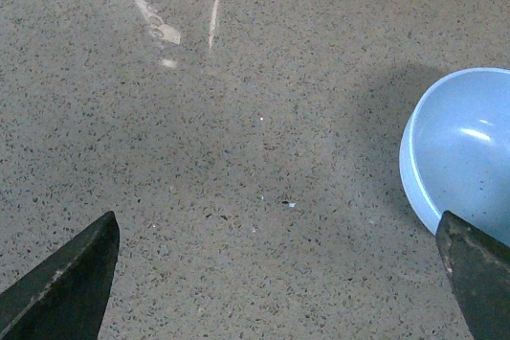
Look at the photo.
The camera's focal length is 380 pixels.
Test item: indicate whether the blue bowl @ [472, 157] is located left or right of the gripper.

Right

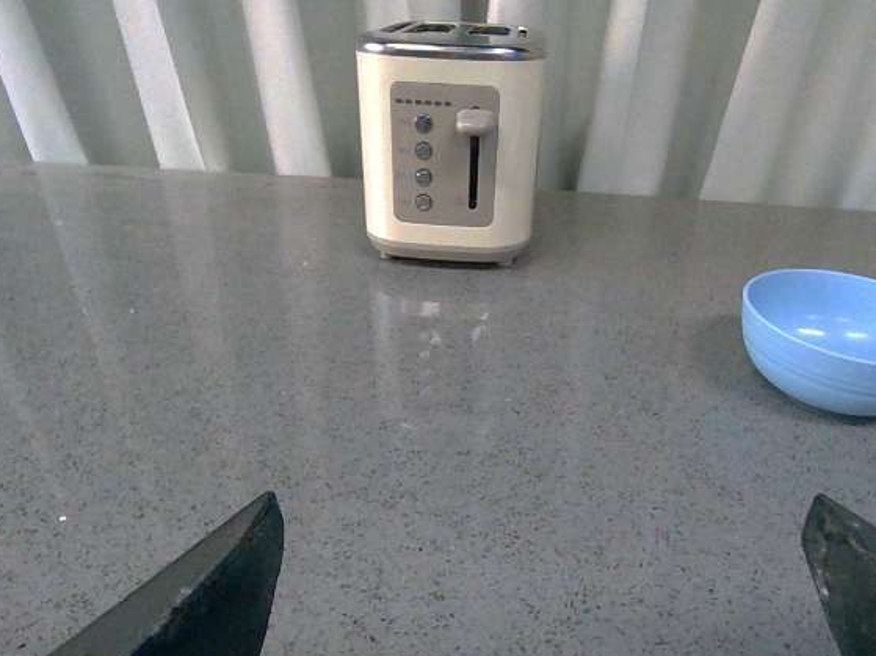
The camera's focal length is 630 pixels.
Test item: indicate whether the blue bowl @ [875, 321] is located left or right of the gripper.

Right

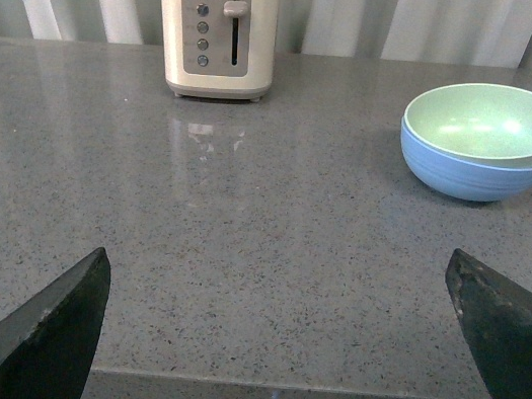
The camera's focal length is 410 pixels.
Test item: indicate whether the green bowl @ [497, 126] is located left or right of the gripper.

Right

